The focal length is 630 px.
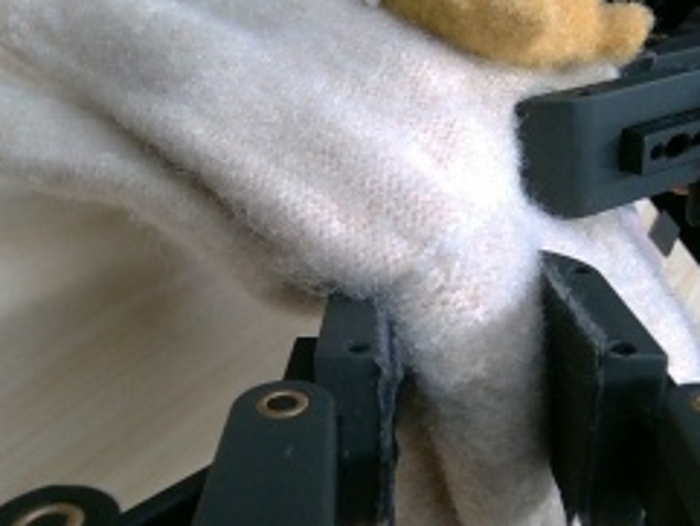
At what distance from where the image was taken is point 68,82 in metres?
0.102

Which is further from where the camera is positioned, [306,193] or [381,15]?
[381,15]

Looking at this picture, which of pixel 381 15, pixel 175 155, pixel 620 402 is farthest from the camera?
pixel 381 15

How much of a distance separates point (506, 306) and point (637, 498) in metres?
0.029

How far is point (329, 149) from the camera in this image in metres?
0.089

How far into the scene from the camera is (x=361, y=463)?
0.253 feet

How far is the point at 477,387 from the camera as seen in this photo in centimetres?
8.6

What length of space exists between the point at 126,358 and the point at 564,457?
0.496ft

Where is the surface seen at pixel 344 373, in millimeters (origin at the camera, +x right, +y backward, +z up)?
(-1, -75, -13)

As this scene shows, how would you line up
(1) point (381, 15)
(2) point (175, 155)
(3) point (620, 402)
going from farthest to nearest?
(1) point (381, 15) → (2) point (175, 155) → (3) point (620, 402)

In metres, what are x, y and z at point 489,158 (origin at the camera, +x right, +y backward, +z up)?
(0.021, -0.093, 0.016)

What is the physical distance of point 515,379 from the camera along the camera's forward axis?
0.087 metres

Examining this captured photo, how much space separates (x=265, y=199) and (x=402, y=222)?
0.019 m

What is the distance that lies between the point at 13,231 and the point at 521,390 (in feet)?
0.558

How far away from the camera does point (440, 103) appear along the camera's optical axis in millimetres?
94

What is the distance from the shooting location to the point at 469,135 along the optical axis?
3.68 inches

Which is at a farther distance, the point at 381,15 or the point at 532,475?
the point at 381,15

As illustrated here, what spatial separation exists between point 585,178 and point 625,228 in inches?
1.00

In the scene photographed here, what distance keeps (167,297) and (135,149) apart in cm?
12.4

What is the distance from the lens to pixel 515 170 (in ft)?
0.325

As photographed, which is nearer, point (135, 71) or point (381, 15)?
point (135, 71)

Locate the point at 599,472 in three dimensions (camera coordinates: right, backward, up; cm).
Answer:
(3.0, -7.4, -2.5)

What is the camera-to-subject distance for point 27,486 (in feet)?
0.558
